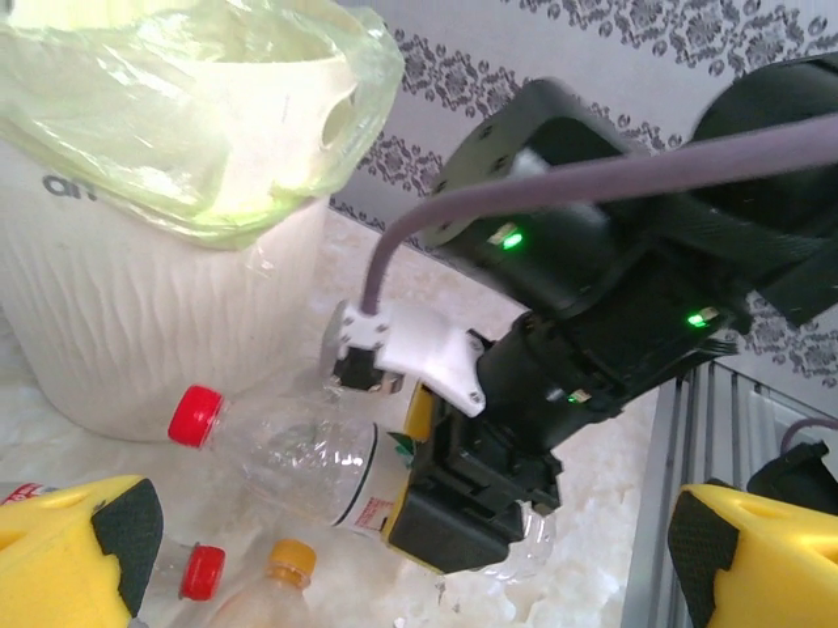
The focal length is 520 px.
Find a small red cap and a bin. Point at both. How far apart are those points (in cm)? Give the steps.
Small red cap: pixel (204, 571), depth ≈ 30.6 cm
Bin: pixel (131, 326), depth ≈ 31.5 cm
Difference across the image ≈ 15.4 cm
Depth difference = 31.5 - 30.6 = 0.9 cm
Straight-line distance = sqrt(difference across the image^2 + depth difference^2) = sqrt(15.4^2 + 0.9^2) = 15.4 cm
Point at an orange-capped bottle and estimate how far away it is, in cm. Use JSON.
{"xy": [282, 576], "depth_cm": 32.0}
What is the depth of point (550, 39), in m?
0.572
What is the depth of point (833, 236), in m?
0.150
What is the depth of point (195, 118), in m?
0.232
